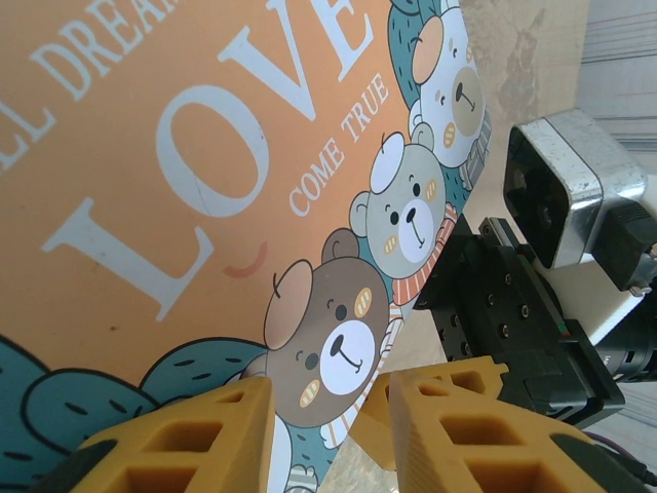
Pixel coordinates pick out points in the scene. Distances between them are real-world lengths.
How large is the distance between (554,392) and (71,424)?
0.138 metres

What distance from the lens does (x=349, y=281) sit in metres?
0.112

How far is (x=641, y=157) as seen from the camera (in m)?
0.521

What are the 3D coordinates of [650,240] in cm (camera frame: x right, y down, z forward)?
(9.0, -0.1, 10.9)

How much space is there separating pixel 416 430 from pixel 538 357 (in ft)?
0.317

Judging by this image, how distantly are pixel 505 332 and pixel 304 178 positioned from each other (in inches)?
4.78

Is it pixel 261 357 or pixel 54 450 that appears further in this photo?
pixel 261 357

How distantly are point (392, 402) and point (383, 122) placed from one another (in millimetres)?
72

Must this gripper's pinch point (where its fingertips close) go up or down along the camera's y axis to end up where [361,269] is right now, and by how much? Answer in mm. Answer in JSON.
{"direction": "up", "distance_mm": 27}

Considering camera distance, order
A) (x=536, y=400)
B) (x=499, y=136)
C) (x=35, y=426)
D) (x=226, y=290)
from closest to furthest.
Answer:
(x=35, y=426) → (x=226, y=290) → (x=536, y=400) → (x=499, y=136)

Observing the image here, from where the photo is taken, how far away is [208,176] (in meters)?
0.076

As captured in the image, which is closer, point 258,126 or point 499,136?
point 258,126

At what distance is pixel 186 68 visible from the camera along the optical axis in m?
0.069

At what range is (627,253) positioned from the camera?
11.6 cm

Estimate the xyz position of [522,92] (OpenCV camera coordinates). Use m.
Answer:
(0.182, -0.139, 0.365)

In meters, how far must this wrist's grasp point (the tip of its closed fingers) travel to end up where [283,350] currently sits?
0.014

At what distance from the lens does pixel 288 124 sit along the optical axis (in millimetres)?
87

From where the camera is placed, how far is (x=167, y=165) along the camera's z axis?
0.229 feet

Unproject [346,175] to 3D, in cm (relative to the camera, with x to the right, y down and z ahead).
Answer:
(0.6, -1.8, 10.3)

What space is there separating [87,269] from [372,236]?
74mm

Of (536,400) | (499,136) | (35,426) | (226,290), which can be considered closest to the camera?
(35,426)

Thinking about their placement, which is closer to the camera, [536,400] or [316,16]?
[316,16]

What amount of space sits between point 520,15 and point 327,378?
35.7cm

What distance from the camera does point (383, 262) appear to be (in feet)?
0.403

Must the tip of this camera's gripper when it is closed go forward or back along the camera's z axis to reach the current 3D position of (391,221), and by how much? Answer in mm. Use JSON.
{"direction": "forward", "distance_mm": 28}

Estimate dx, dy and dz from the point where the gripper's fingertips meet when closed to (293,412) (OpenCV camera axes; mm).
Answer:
(-9, 10, 12)

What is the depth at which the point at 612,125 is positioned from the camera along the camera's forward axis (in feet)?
1.744
